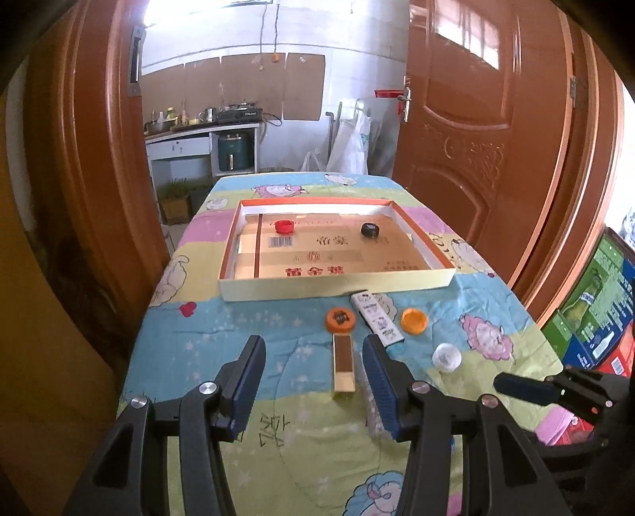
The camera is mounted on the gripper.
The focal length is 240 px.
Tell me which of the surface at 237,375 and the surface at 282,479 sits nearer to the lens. The surface at 237,375.
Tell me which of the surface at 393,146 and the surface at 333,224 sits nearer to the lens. The surface at 333,224.
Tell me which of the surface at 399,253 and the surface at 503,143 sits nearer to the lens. The surface at 399,253.
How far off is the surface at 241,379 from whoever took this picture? 8.3 cm.
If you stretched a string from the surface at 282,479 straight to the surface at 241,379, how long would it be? 11.8 cm.
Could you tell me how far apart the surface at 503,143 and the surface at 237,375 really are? 80.3 cm.
